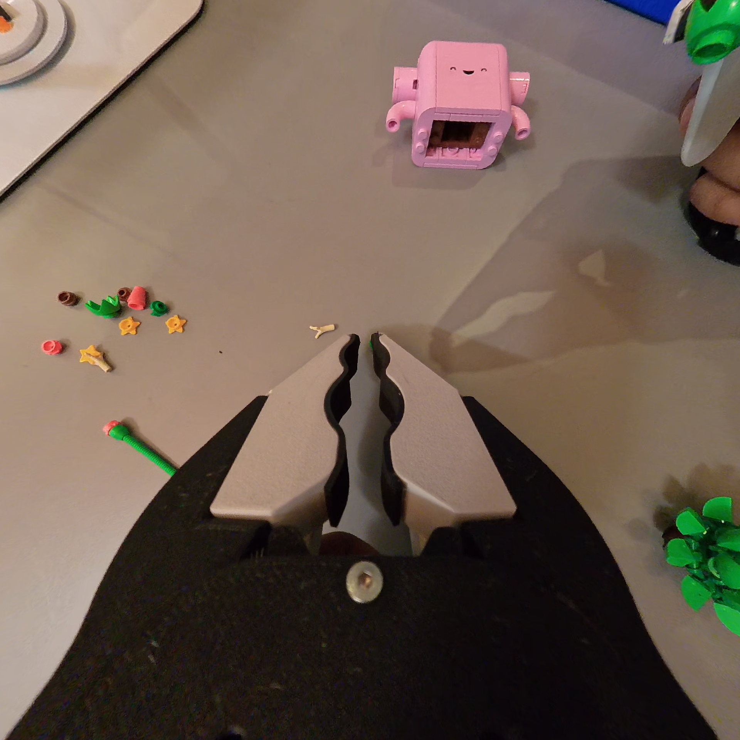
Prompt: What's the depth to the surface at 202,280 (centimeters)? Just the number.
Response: 17.1

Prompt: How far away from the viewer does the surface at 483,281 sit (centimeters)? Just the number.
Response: 17.3

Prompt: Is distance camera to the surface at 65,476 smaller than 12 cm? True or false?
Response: False

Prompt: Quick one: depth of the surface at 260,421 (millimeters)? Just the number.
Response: 87

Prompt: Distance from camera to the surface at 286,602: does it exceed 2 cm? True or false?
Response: True

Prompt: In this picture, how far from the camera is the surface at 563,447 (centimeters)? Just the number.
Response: 15.4

